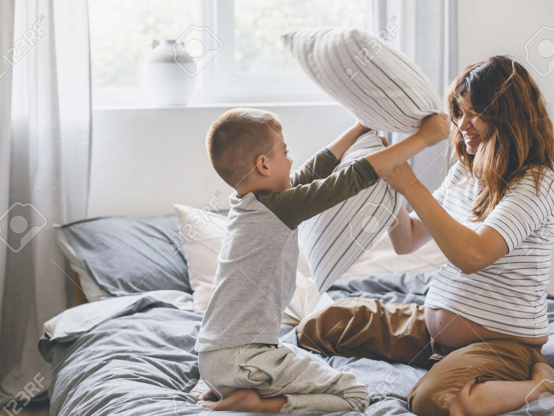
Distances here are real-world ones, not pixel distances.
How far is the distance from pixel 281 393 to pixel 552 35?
2183 mm

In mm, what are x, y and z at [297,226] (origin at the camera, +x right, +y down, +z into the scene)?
(44, 39, 1220)

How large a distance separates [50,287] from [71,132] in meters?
0.60

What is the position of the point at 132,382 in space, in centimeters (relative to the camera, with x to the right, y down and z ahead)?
(-34, 41, 135)

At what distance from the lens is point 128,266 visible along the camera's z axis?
2.00 m

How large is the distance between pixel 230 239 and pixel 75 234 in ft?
3.42

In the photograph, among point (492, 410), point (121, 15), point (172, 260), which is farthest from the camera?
point (121, 15)

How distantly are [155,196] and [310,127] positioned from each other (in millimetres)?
726

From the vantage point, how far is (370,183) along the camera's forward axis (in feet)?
3.93

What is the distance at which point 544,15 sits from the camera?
2.55 metres

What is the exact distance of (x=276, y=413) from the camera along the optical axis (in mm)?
1178

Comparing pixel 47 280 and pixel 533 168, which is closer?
pixel 533 168

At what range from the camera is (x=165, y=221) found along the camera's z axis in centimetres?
223

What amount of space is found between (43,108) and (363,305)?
4.65 ft

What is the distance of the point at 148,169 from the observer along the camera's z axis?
2.37 m

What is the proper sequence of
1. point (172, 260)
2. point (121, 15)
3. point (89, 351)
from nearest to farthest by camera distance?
point (89, 351) < point (172, 260) < point (121, 15)

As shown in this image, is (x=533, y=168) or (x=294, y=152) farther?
(x=294, y=152)

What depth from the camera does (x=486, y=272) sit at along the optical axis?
4.35ft

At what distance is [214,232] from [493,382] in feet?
3.78

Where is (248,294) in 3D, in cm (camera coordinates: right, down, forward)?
(-6, 19, 123)

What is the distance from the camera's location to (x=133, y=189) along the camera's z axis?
2372mm

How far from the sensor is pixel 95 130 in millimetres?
2291

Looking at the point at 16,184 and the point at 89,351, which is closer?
the point at 89,351
